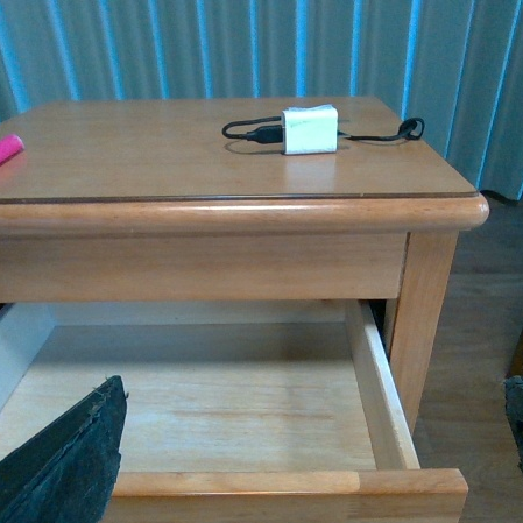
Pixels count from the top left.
### For the TCP to reach the drawer at <376, 391>, what translation is needed in the TCP frame? Roughly is fine. Answer in a sentence.
I'd say 74 mm to the right, 182 mm down and 194 mm forward.

